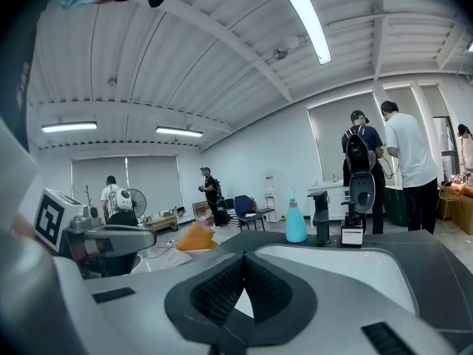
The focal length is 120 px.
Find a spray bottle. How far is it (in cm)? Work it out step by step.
Location: (296, 220)
Edge pixels: (295, 199), (295, 243)
Apparent size = 243 − 199 = 44 px
True size ≈ 17.2 cm
Distance from the camera = focal length × true size / apparent size = 120 × 17.2 / 44 = 46.9 cm
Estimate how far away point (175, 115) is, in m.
2.364
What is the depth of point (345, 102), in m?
1.935
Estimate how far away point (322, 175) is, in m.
2.481
